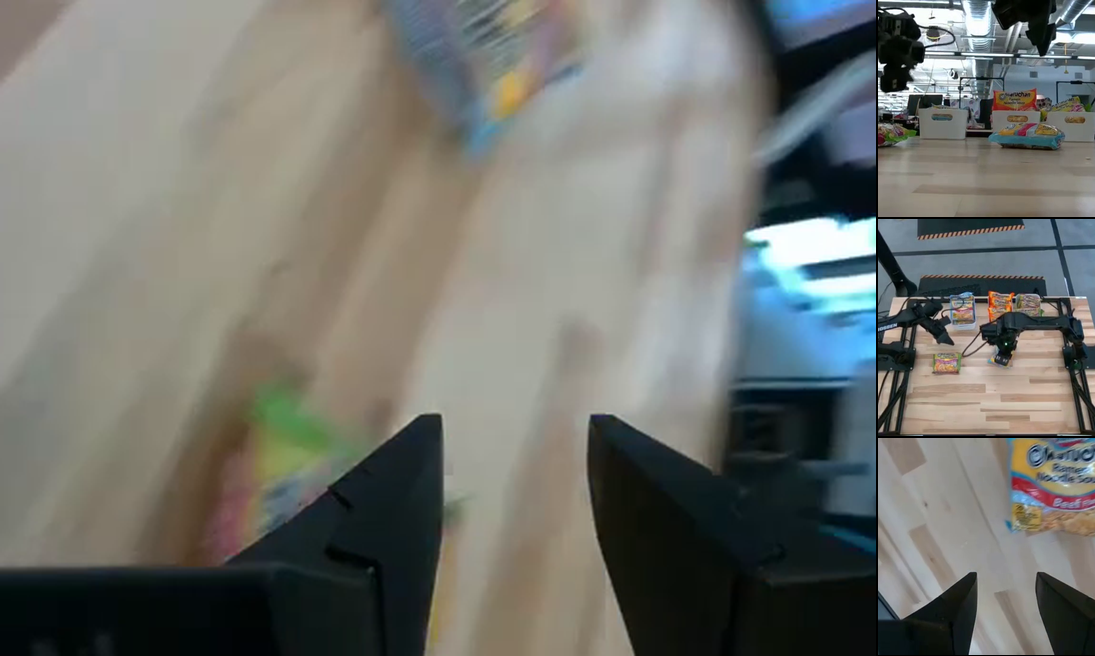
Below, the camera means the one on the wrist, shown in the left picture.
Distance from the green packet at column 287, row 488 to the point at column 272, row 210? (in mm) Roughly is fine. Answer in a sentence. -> That's roughly 105 millimetres.
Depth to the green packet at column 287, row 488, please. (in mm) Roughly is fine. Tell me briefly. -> 210 millimetres, roughly.
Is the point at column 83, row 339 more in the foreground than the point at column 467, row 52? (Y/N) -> Y.
